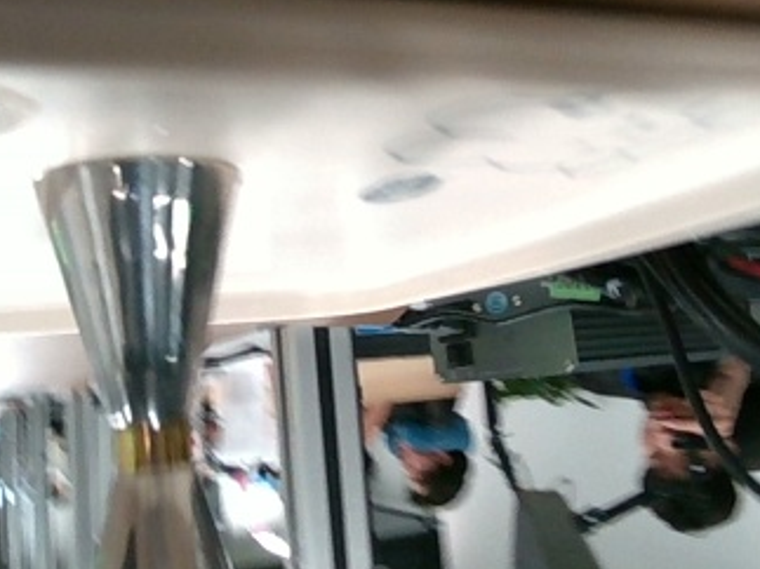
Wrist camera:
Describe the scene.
The view is upside down, with a pale tabletop across the upper part and a shiny metal jigger with a gold-coloured band standing on it at the left. Behind it is a blurry room with people, dark equipment, cables and some green leaves.
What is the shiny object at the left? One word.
Jigger
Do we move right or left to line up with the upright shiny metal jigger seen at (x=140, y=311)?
left
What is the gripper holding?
Nothing that can be seen
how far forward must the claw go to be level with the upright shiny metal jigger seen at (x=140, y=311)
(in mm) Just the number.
10
